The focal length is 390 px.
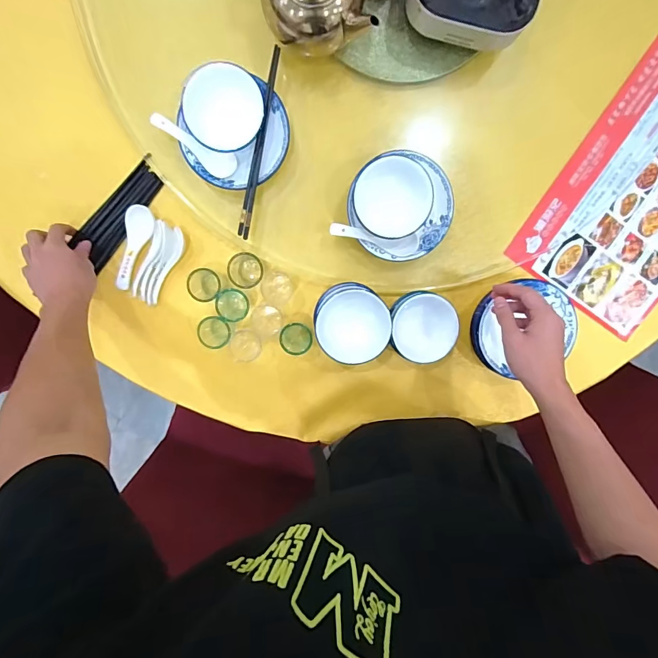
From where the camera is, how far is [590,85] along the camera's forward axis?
0.627 metres

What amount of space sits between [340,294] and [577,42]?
21.68 inches

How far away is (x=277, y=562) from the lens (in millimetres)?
228

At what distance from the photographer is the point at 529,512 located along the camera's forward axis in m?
0.465

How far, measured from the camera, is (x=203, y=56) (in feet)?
2.078

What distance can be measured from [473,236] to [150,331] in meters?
0.568

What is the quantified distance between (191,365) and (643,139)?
2.779ft

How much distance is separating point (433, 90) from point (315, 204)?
267 millimetres

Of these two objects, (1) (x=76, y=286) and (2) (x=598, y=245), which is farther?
(2) (x=598, y=245)

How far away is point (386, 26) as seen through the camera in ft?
1.945

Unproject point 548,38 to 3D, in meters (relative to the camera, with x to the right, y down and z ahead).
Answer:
(0.346, -0.459, 0.617)

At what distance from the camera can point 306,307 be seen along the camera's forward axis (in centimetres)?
66.7

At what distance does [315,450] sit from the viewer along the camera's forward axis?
2.147 ft

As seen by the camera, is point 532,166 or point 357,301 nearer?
point 357,301

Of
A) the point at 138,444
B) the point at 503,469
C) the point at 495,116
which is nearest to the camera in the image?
the point at 503,469

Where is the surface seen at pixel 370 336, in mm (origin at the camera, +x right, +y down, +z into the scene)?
(63, 11, 594)

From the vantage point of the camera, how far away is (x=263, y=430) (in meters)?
0.700

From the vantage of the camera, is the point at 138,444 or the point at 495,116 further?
the point at 138,444

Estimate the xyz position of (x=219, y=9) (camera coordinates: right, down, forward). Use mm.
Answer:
(-172, -499, 614)

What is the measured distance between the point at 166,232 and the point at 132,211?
0.058 m

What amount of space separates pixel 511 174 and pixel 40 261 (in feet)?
2.442

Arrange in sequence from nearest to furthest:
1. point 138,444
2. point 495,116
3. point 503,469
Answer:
point 503,469, point 495,116, point 138,444

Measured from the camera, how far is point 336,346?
23.37 inches
